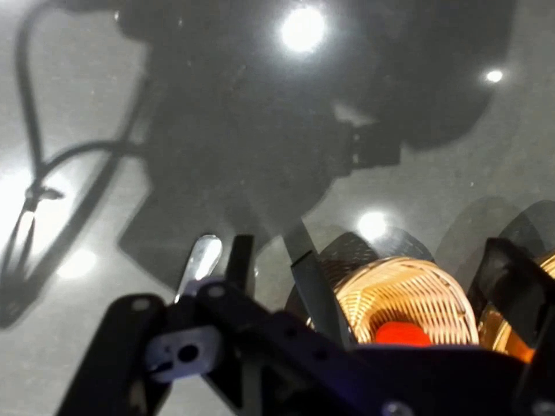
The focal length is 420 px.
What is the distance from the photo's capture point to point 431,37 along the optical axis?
32.5 centimetres

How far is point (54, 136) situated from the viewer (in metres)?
0.250

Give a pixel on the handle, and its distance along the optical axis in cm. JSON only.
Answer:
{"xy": [321, 294], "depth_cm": 25.2}

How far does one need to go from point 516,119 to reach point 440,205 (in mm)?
107

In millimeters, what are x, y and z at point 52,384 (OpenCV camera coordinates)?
(-142, 112, 274)

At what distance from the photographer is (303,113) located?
0.299m

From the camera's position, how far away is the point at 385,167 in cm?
33.0

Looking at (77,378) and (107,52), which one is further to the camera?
(107,52)

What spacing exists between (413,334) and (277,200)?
0.481 feet

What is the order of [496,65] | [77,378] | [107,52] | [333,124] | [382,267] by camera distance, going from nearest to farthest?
[77,378], [107,52], [382,267], [333,124], [496,65]

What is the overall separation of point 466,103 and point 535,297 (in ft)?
0.862

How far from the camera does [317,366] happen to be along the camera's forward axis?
0.081 meters

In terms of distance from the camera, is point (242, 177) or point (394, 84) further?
point (394, 84)

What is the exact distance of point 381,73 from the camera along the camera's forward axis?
0.315 m

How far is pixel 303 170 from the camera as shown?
1.005 ft

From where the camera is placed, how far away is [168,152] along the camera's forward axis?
10.74 inches

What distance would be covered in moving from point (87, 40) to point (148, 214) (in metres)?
0.107

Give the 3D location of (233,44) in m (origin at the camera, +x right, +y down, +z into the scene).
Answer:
(-0.028, -0.106, 0.274)
